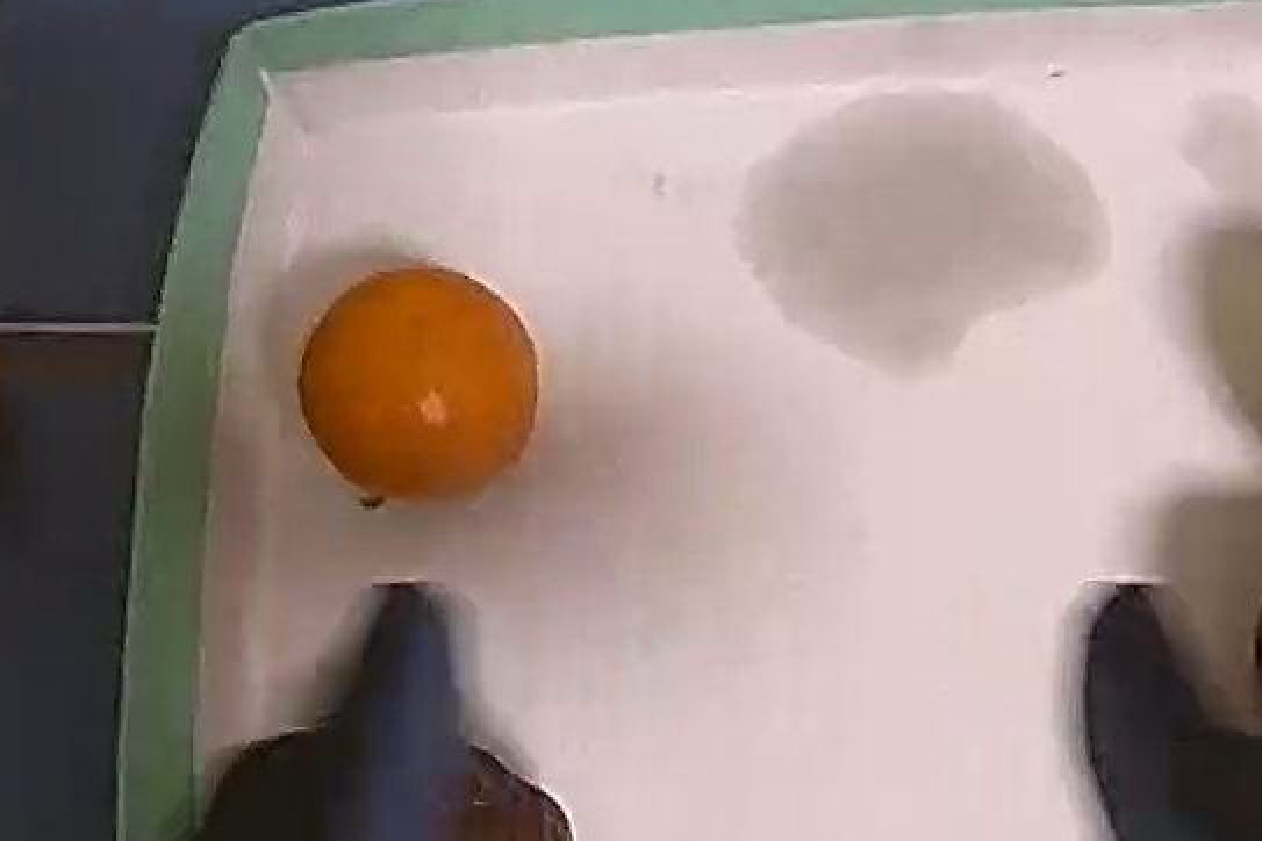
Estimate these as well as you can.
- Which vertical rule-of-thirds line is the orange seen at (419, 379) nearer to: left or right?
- Left
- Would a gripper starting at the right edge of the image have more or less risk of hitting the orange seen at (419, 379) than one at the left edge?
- Less
